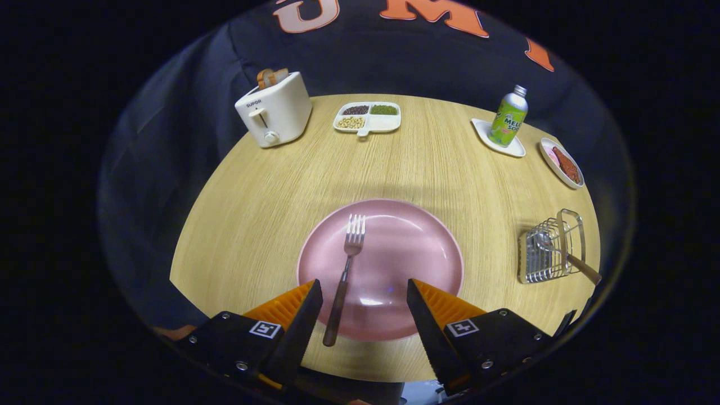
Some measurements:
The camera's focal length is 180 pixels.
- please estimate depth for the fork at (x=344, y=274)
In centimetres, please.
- Maybe 22.0 cm.
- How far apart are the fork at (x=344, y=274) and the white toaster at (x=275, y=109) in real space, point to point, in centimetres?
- Around 36.6 cm, point to point.
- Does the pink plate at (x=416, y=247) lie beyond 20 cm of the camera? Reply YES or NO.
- YES
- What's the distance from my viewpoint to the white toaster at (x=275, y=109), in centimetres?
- Around 28.9 cm.
